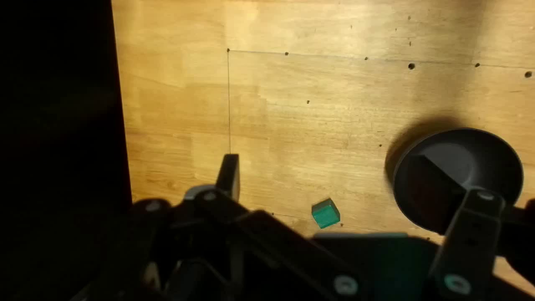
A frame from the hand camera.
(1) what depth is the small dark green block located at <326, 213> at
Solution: 24.7 in
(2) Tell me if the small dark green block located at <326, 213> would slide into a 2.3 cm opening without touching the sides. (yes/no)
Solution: no
